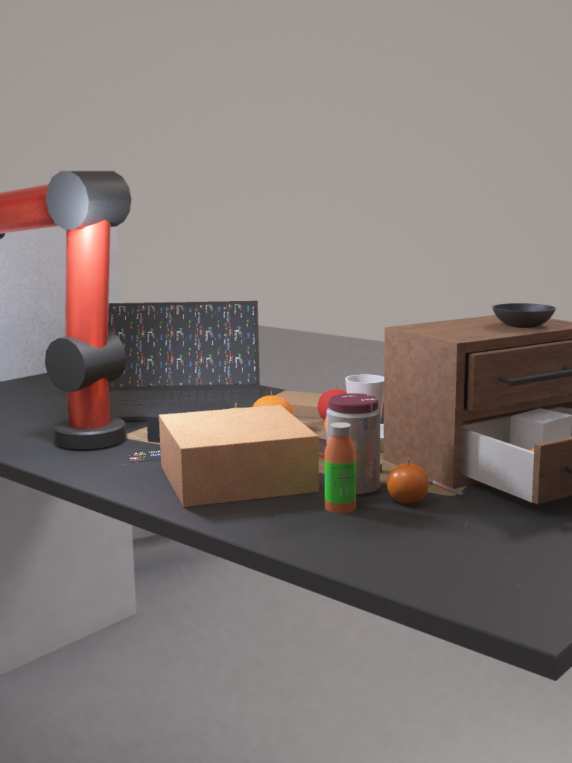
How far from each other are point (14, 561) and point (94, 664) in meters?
0.352

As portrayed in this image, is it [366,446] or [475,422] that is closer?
[366,446]

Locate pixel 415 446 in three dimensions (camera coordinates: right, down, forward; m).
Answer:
(0.216, 0.108, 1.517)

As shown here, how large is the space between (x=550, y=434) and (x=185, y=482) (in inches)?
22.75

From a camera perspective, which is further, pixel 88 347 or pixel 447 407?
pixel 88 347

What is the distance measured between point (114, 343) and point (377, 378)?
0.512m

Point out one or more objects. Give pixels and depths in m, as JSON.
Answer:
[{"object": "laptop", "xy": [185, 355], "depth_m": 2.130}, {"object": "bottle", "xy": [340, 470], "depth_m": 1.338}]

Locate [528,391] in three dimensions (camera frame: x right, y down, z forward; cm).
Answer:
(39.2, 1.6, 147.7)

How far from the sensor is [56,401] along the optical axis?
2.062 meters

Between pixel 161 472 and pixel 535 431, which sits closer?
pixel 535 431

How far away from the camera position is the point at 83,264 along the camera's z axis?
63.68 inches

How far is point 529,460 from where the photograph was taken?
1.329m

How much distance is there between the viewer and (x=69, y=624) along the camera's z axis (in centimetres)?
253.8

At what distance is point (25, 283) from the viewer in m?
2.288

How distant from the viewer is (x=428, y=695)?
227.2 cm

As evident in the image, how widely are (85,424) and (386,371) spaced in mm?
567

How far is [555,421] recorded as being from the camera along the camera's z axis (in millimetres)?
1451

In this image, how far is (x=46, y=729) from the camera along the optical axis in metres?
2.148
